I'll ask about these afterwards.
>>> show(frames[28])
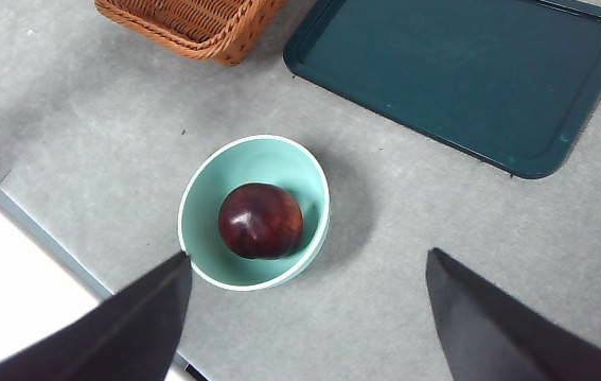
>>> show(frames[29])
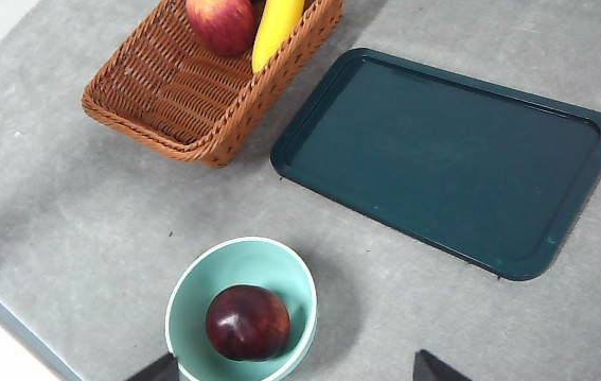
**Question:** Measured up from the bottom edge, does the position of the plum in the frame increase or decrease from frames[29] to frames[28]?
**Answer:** Increase.

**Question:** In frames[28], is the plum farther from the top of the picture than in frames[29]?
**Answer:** No.

